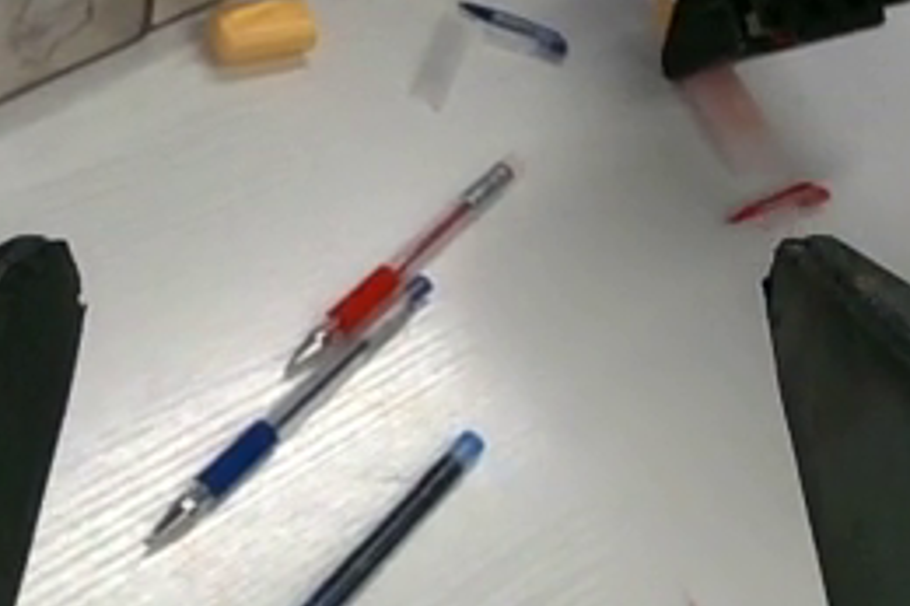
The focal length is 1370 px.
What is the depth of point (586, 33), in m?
0.60
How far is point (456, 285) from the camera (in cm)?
50.7
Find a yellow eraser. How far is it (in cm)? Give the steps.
Position in the image: (257, 33)
Edge pixels: (210, 40), (313, 24)
Apparent size = sqrt((313 - 210)**2 + (40 - 24)**2) = 104 px
True size ~ 4.1 cm
Depth = focal length * true size / apparent size = 1370 * 4.1 / 104 = 54.0 cm
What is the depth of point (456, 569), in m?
0.44
